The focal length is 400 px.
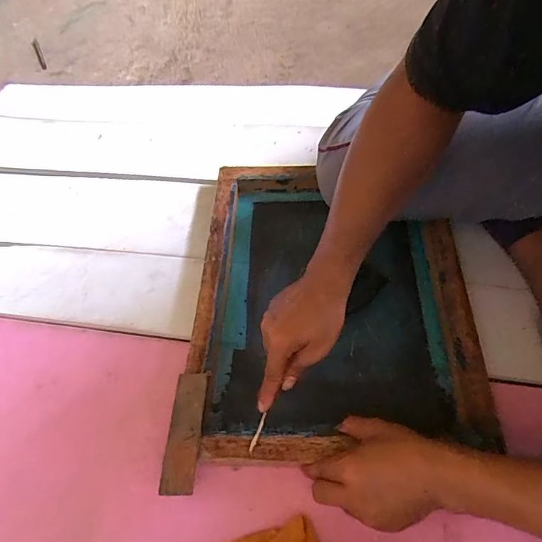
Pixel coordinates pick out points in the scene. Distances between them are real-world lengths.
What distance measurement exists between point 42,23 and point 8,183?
22.79 inches

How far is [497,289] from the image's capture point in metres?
0.544

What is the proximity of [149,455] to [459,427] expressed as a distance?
0.368 m

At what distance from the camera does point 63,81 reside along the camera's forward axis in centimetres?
91.0

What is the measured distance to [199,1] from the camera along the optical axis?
1.060 metres

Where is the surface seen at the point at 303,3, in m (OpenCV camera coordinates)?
(0.081, -0.674, 1.014)

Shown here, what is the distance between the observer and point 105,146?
784 mm

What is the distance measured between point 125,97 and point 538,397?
0.884m

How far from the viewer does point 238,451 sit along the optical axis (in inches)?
17.53

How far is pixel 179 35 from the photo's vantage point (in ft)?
3.222

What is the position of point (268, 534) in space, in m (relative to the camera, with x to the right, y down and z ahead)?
(-0.002, 0.274, 0.422)

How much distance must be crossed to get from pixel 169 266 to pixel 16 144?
0.450 meters

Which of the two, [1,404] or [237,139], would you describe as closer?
[1,404]

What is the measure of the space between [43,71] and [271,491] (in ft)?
3.297

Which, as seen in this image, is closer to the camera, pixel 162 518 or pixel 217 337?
pixel 162 518

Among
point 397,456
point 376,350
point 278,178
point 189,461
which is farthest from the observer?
point 278,178

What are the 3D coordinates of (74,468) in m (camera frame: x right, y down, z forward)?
(-0.233, 0.235, 0.489)

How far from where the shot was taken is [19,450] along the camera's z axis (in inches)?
19.83

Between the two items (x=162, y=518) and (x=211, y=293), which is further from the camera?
(x=211, y=293)

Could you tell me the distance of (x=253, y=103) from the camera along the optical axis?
790mm

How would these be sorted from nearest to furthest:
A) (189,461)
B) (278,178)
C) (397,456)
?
(397,456)
(189,461)
(278,178)

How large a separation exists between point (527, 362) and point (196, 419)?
41.0 cm

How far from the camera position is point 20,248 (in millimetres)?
649
